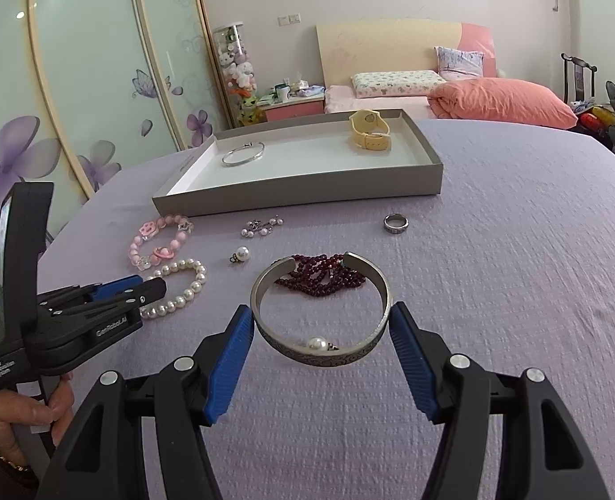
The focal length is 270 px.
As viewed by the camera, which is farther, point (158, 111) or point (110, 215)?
point (158, 111)

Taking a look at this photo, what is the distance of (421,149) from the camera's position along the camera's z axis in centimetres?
29.2

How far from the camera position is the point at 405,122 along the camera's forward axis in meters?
0.36

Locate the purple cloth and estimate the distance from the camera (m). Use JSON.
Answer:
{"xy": [500, 306], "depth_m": 0.152}

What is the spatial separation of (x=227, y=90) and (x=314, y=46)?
79.2cm

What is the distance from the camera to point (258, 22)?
1.60 meters

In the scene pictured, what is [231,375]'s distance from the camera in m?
0.09

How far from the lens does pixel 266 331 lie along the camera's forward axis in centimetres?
10.9

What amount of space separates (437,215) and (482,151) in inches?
6.97

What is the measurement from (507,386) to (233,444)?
141mm

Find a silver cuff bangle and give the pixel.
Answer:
[320, 311]

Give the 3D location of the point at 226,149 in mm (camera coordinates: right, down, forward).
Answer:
(-143, -173, 439)

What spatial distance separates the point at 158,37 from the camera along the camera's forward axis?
1108 millimetres

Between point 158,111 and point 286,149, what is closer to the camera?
point 286,149

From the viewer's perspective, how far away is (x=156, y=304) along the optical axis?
0.21 metres

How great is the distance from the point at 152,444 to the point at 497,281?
10.52 inches

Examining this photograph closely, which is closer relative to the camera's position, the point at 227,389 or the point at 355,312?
the point at 227,389

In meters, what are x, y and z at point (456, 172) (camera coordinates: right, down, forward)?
(0.173, -0.090, 0.277)

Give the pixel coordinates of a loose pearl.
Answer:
(316, 343)

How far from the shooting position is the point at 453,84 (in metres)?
0.98
